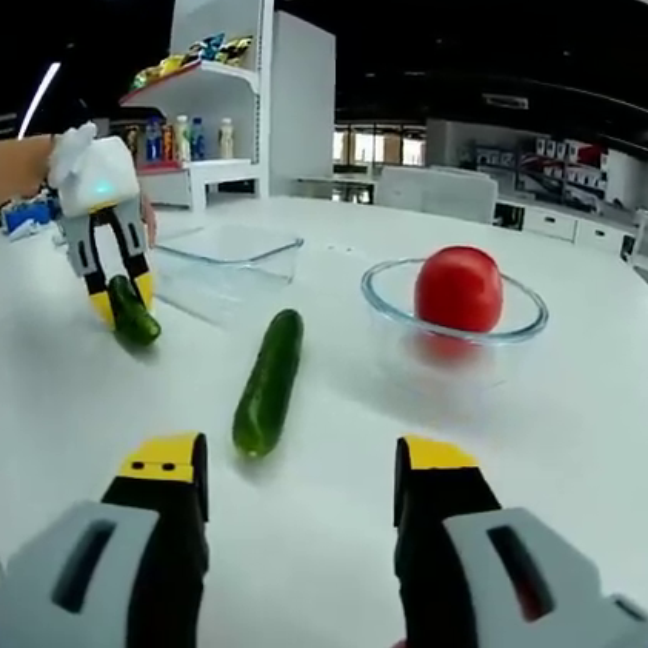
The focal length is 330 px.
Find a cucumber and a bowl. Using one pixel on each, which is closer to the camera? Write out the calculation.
Cucumber: pixel (259, 420), depth ≈ 17.3 cm
Bowl: pixel (436, 362), depth ≈ 26.7 cm
Compare the depths: 17.3 < 26.7
Closer to the camera: cucumber
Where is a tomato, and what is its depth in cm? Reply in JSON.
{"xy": [460, 285], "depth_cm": 19.5}
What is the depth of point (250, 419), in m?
0.173
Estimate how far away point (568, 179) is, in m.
4.560
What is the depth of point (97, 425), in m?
0.181
